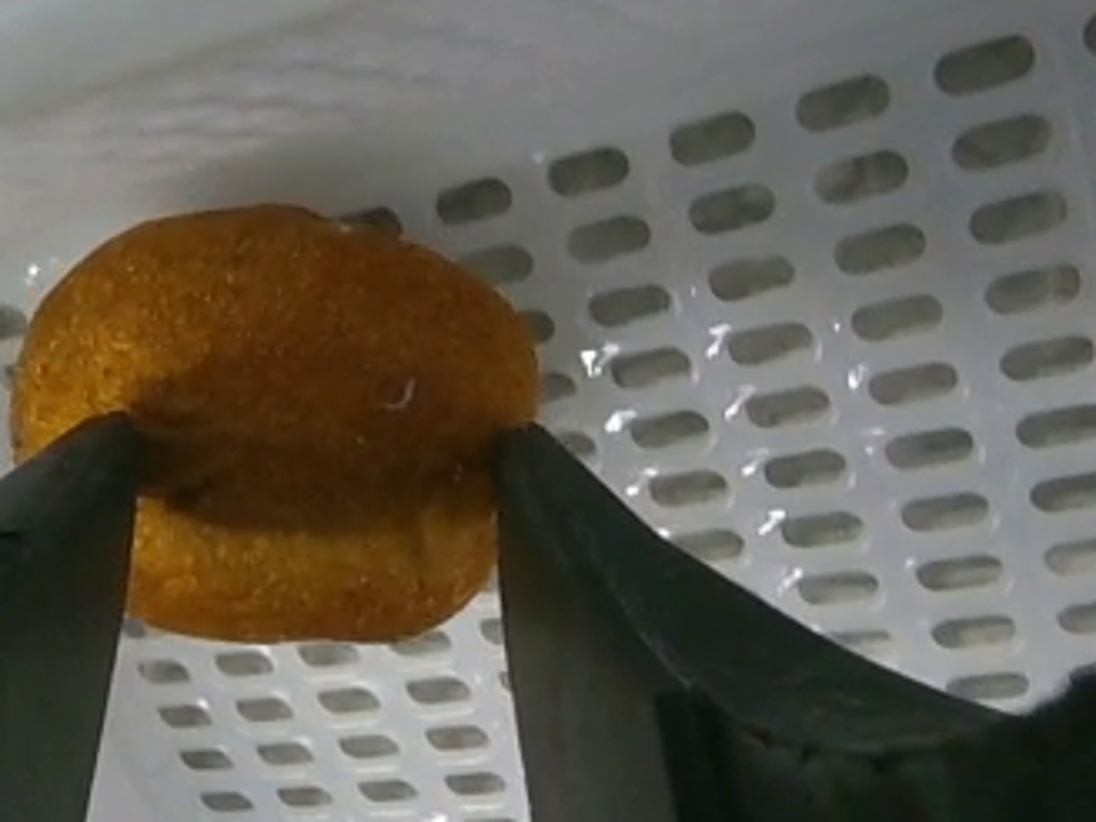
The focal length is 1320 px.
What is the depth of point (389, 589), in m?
0.148
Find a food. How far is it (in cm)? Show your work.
Pixel: (319, 379)
Edges: (210, 637), (321, 217)
Size in the image = sqrt((321 - 210)**2 + (637 - 217)**2) = 434 px
True size ~ 5.0 cm
Depth = focal length * true size / size in the image = 1320 * 5.0 / 434 = 15.2 cm
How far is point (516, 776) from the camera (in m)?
0.211
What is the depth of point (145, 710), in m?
0.229
